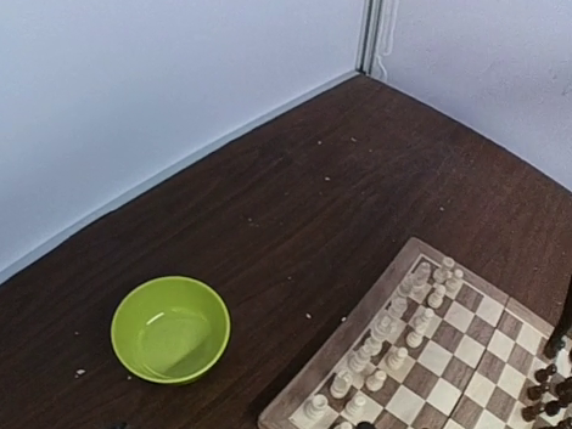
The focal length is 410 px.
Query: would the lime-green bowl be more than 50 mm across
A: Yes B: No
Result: A
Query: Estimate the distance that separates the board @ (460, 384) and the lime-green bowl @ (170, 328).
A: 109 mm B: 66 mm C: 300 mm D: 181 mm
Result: C
